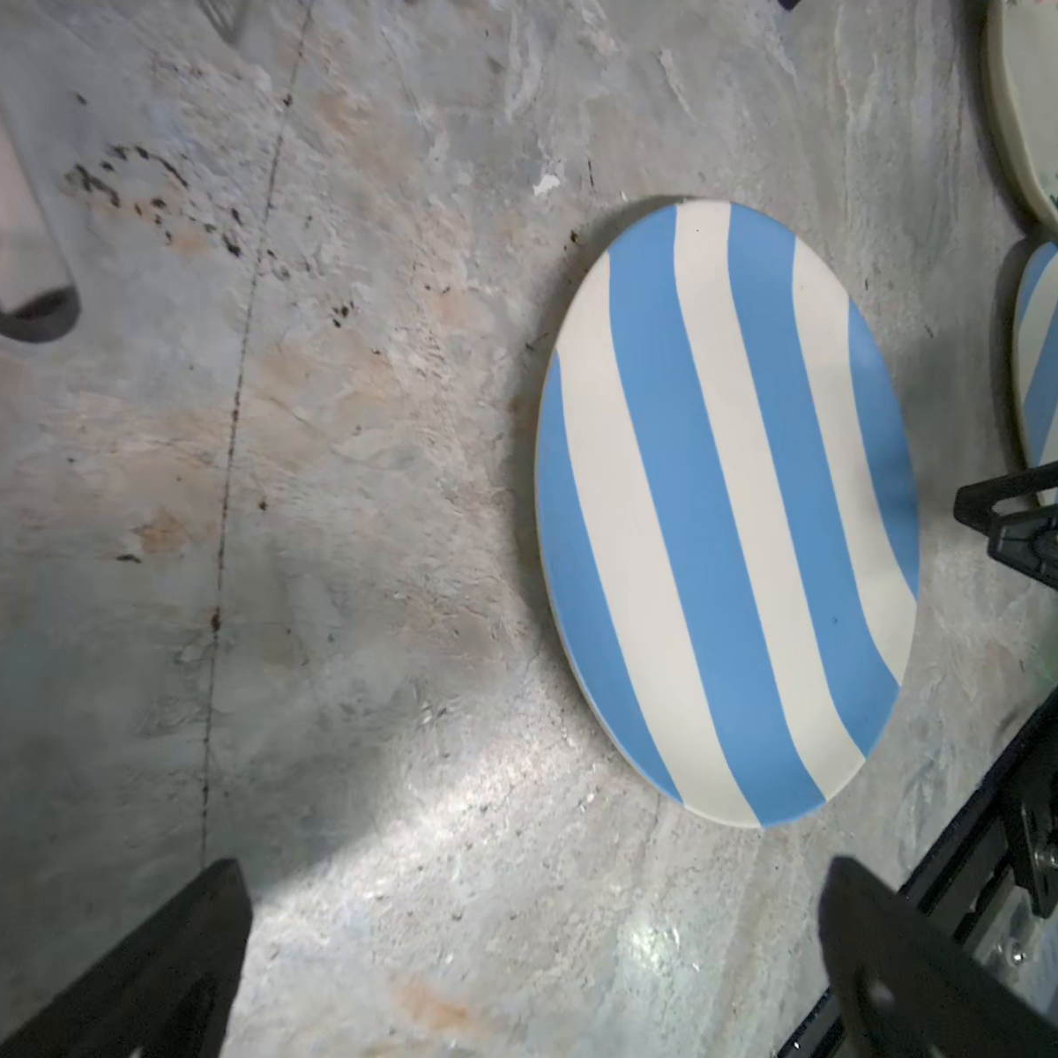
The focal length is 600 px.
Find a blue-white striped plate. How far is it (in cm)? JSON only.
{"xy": [725, 487], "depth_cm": 21.2}
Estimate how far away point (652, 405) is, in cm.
19.6
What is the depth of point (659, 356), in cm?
19.6
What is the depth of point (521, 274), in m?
0.173
